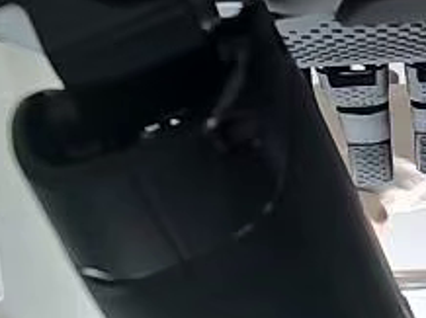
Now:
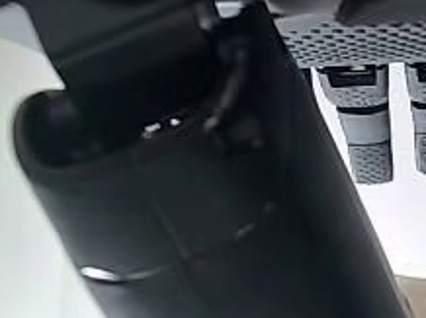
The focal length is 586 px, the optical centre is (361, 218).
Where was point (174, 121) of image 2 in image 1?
on the gripper
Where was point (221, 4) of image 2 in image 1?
on the gripper
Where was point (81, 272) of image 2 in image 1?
on the gripper
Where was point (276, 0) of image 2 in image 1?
on the gripper
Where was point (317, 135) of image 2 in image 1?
on the gripper
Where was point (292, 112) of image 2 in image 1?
on the gripper
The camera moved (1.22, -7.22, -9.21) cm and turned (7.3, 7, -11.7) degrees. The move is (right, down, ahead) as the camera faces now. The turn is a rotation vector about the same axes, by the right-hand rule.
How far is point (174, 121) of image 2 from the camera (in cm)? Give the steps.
In image 1: it moves with the camera, so can't triangulate
Depth ~ 5.5 cm
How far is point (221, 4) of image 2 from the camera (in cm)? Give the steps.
In image 1: it moves with the camera, so can't triangulate
Depth ~ 5.8 cm
